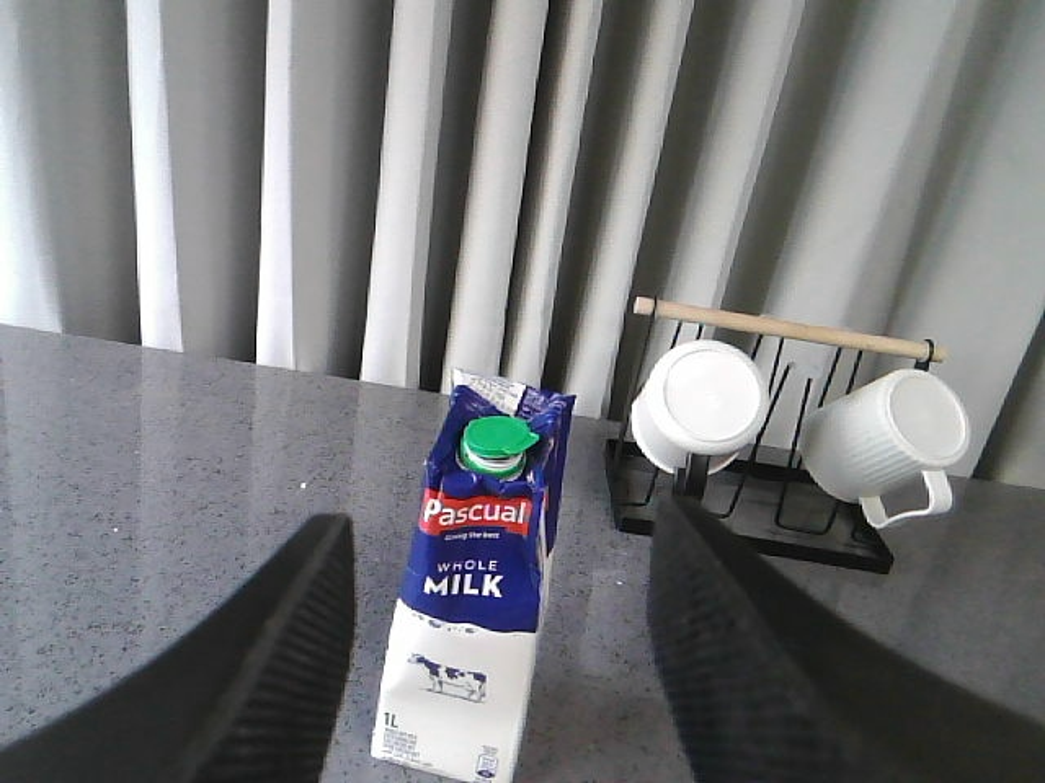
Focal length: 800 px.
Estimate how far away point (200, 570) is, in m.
0.53
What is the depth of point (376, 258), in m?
0.77
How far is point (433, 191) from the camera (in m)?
0.76
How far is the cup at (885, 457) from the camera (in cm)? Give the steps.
Actual span ≈ 11.6 cm
Edge pixels: (823, 488), (965, 418)
Span in the image = √((965 − 823)² + (488 − 418)²) = 158 px
Distance from the camera = focal length × actual span ÷ span in the image = 800 × 11.6 ÷ 158 = 58.7 cm
